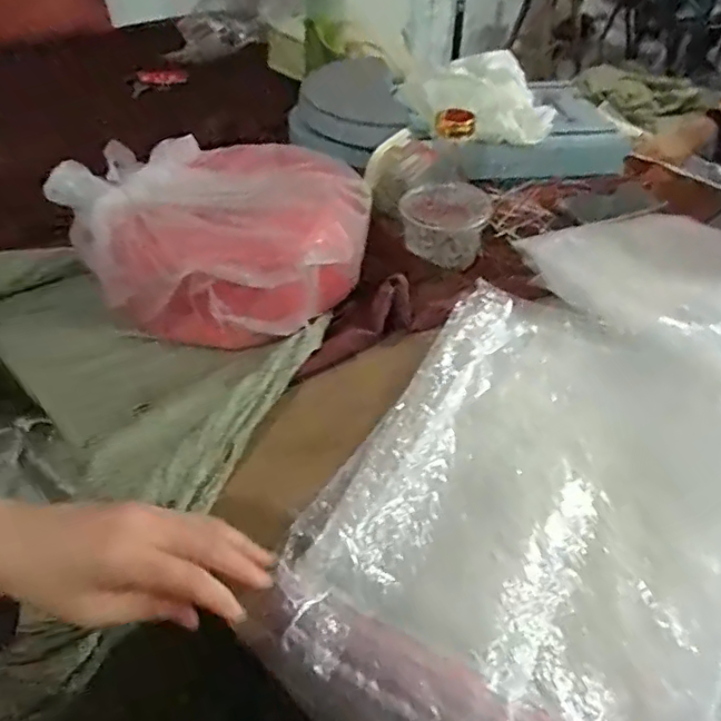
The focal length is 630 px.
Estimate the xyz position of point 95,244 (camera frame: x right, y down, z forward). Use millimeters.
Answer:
(-308, -135, 733)

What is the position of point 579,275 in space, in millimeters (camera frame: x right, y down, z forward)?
(255, -99, 737)

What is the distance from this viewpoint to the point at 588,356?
61.0 cm

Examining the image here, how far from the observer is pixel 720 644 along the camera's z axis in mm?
439

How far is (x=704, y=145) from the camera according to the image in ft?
3.842

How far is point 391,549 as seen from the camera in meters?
0.481

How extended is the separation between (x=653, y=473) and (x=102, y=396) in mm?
541

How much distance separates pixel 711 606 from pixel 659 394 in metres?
0.191

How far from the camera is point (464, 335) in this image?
0.623 metres

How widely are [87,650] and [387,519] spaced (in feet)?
0.838

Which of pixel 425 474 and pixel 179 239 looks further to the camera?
pixel 179 239

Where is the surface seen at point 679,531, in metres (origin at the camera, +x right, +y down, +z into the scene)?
(0.250, 0.134, 0.495)

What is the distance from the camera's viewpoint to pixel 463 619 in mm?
450

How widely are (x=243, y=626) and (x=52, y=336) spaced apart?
1.400 feet

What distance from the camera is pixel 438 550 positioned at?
48.5cm

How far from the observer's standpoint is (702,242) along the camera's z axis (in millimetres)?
822

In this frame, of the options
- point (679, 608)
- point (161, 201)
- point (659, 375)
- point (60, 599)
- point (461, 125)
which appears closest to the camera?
point (60, 599)

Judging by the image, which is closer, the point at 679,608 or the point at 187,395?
the point at 679,608

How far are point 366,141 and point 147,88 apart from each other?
53.8 centimetres

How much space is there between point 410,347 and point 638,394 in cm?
23.6

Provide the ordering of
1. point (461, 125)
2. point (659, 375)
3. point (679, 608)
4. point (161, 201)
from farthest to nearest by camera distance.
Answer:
1. point (461, 125)
2. point (161, 201)
3. point (659, 375)
4. point (679, 608)

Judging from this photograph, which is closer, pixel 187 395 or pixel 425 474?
pixel 425 474

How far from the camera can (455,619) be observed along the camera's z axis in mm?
450
